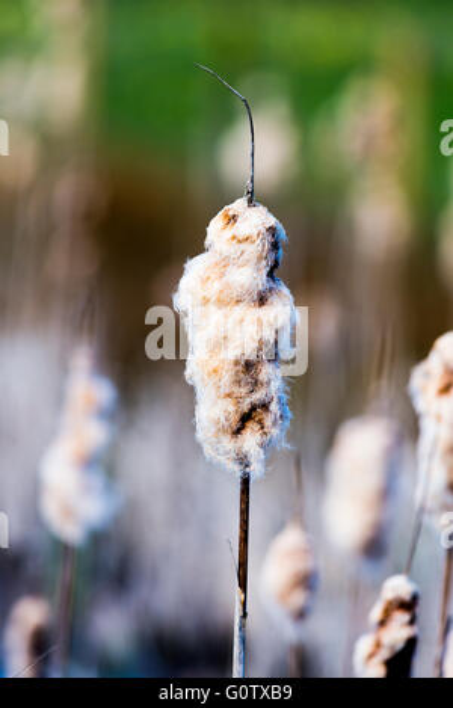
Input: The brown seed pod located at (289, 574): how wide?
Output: Maybe 4 cm.
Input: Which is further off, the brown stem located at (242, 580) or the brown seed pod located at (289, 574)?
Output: The brown seed pod lies farther out.
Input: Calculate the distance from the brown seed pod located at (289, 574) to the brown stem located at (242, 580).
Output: Close to 17 cm.
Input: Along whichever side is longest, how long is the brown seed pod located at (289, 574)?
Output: Maybe 8 cm.
